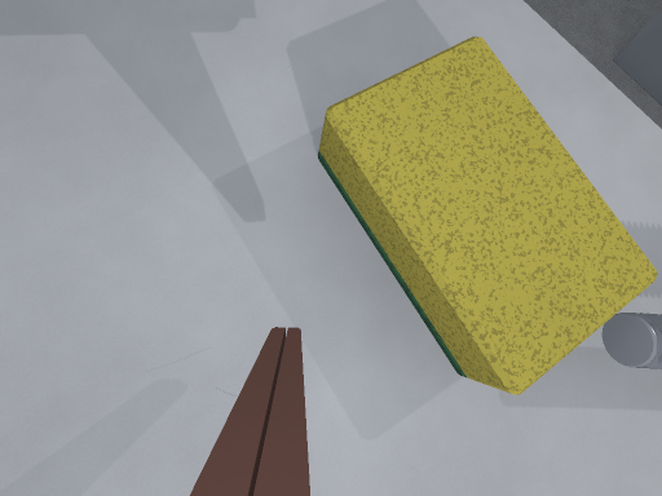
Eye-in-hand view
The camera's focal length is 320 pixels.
The z-distance from the camera to the surface at x=453, y=377 is 13.0 centimetres.
The sponge at x=481, y=215 has a depth from the camera of 10.9 centimetres.
The distance from the surface at x=148, y=264 to the sponge at x=481, y=215 is 12.3 centimetres.
The distance of the surface at x=250, y=349 from the surface at x=453, y=419 is about 8.4 centimetres.
